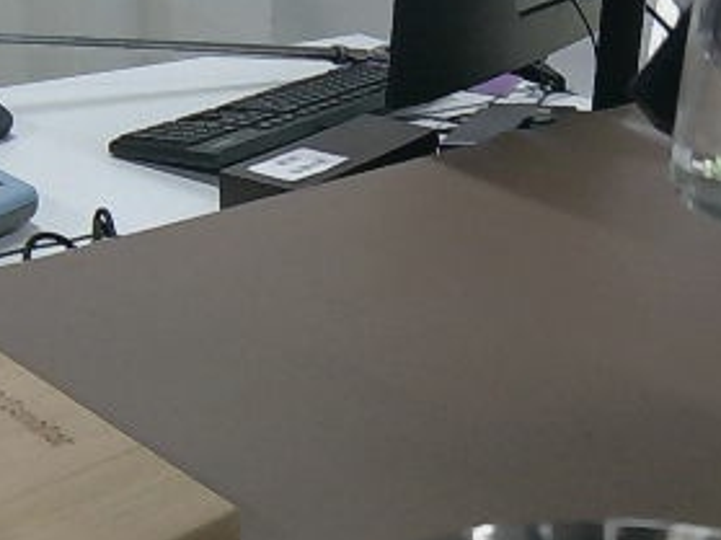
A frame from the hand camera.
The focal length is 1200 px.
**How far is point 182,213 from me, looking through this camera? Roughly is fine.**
109 cm

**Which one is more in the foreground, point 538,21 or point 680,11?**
point 680,11

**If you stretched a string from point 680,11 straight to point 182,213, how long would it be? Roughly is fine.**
84 cm

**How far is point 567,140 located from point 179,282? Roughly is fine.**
43 cm

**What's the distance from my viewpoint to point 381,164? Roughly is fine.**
108 cm

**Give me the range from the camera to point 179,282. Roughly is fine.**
71 cm

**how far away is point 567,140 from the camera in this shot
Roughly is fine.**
102 cm

